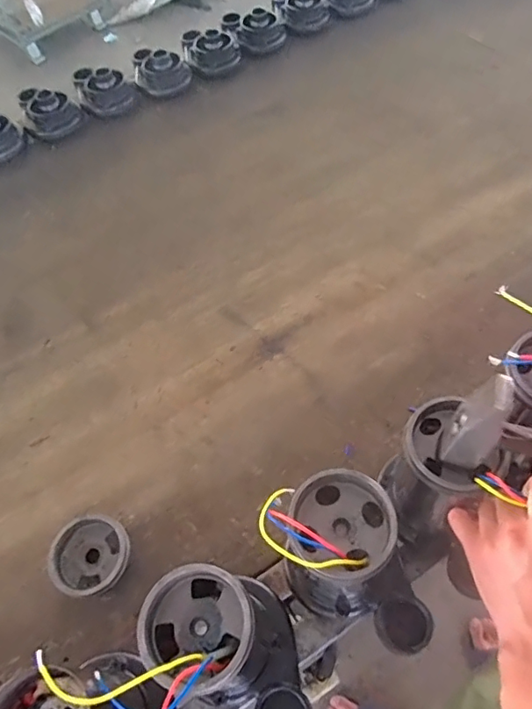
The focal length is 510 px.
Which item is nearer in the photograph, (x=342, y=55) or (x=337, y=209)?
(x=337, y=209)

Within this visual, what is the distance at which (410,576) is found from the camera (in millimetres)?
572

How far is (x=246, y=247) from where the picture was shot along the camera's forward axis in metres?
0.857

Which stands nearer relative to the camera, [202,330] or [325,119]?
[202,330]

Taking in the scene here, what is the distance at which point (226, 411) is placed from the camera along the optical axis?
0.701 metres

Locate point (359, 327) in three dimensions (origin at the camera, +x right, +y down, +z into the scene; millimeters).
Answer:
(138, -40, 747)

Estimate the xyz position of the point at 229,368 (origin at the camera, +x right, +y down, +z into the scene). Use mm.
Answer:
(-53, 20, 737)

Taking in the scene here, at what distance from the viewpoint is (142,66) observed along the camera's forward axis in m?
1.130

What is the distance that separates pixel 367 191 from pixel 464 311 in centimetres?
30.0

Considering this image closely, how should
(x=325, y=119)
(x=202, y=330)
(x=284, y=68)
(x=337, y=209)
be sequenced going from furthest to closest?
(x=284, y=68), (x=325, y=119), (x=337, y=209), (x=202, y=330)

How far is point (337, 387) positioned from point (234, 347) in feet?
0.541

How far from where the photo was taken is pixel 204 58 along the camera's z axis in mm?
1118

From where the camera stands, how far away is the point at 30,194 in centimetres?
101.7

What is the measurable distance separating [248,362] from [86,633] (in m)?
0.390

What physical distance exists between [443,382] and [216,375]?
0.317 meters

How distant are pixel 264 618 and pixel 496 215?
713 millimetres

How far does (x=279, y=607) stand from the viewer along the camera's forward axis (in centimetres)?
54.5

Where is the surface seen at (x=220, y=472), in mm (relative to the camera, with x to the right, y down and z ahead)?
(-58, 152, 652)

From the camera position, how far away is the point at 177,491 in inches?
25.34

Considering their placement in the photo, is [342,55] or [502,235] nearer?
[502,235]

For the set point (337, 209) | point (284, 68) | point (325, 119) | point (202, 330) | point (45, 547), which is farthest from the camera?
point (284, 68)

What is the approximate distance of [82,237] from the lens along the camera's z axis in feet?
2.952

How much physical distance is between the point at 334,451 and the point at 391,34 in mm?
989
